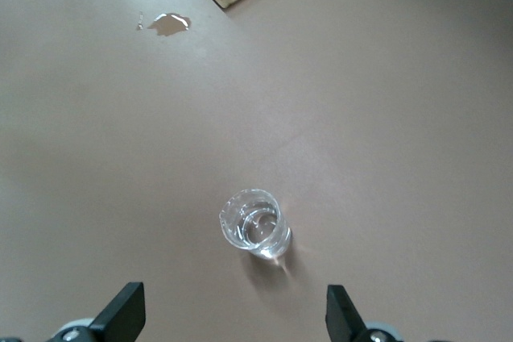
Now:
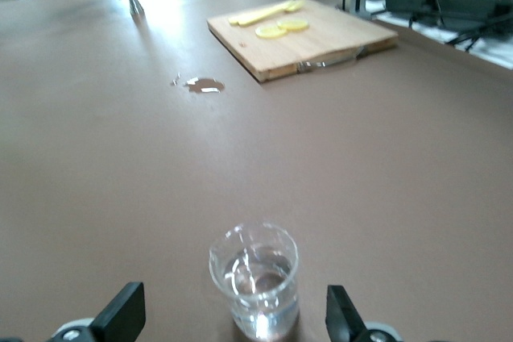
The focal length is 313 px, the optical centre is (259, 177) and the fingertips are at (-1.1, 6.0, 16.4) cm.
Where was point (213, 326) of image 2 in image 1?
[236, 254]
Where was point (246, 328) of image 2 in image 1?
[258, 254]
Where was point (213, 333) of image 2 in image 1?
[237, 259]
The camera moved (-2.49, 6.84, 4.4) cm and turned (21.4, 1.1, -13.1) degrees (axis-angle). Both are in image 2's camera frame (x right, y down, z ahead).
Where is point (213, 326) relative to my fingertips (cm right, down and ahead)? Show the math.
Match in image 1: (236, 254)
Lens distortion: small
Without the rotation = (236, 254) rotated by (-21.4, -1.1, 13.1) degrees = (190, 387)
Parallax in y = 387 - 326 = 61 px
Pixels from centre = 387 - 177 = 210 px
Depth = (focal length * move down - pixels from centre * move ahead) / parallax = (313 * 6.84 - 210 * 4.4) / 61 = (2140.92 - 924) / 61 = 1216.92 / 61 = 19.9 cm
Right of the camera = (x - centre x) * depth / focal length = (213 - 259) * 19.9 / 313 = -2.9 cm
Down from the camera = (y - centre y) * depth / focal length = (326 - 177) * 19.9 / 313 = 9.5 cm
Offset = (right, down, depth) - fingertips = (-2.9, 9.5, 19.9) - (-1.1, 6.0, 16.4) = (-1.8, 3.5, 3.5) cm
Would closing now pinch that exact spot? no
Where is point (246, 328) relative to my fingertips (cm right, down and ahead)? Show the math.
Match in image 1: (258, 254)
Lens distortion: small
Without the rotation = (258, 254) rotated by (-21.4, -1.1, 13.1) degrees = (215, 393)
Parallax in y = 393 - 328 = 65 px
Pixels from centre = 393 - 177 = 216 px
Depth = (focal length * move down - pixels from centre * move ahead) / parallax = (313 * 6.84 - 216 * 4.4) / 65 = (2140.92 - 950.4) / 65 = 1190.52 / 65 = 18.3 cm
Right of the camera = (x - centre x) * depth / focal length = (246 - 259) * 18.3 / 313 = -0.8 cm
Down from the camera = (y - centre y) * depth / focal length = (328 - 177) * 18.3 / 313 = 8.8 cm
Offset = (right, down, depth) - fingertips = (-0.8, 8.8, 18.3) - (-1.1, 6.0, 16.4) = (0.3, 2.8, 1.9) cm
Would closing now pinch that exact spot? no
